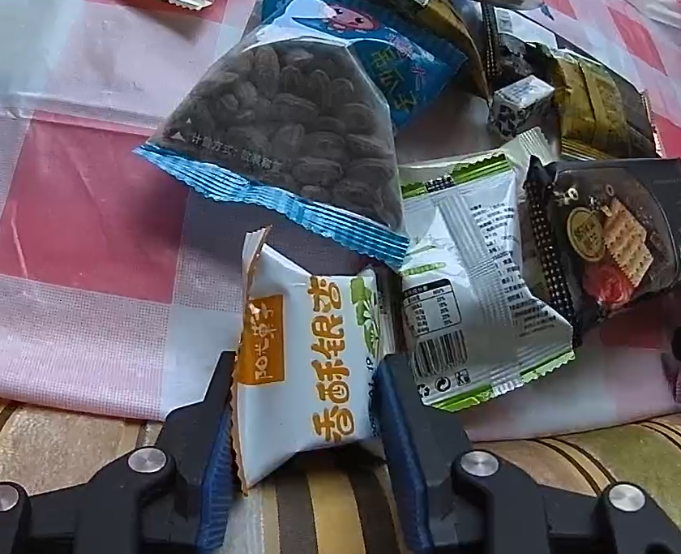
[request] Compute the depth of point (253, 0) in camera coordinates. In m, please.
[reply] From where the picture was taken, point (253, 0) is about 0.179 m away.
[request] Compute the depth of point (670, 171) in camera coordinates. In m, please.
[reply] From where the picture was taken, point (670, 171) is about 0.192 m away.
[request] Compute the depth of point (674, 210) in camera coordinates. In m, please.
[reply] From where the picture was taken, point (674, 210) is about 0.184 m away.
